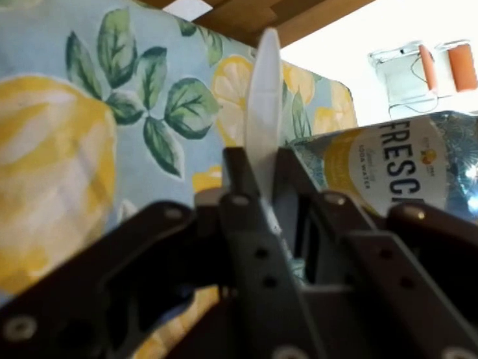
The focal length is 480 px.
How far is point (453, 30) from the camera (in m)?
3.697
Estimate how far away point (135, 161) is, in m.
0.202
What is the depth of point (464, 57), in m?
3.618
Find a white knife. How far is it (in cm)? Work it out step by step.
Location: (264, 99)
Edges: (246, 113), (281, 115)
Size in pixels = sqrt((281 - 246)^2 + (115 - 113)^2) = 35 px
True size: about 1.2 cm
Distance from the camera = focal length * true size / size in pixels = 480 * 1.2 / 35 = 16.5 cm
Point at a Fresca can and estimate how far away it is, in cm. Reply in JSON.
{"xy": [391, 163], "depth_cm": 27.7}
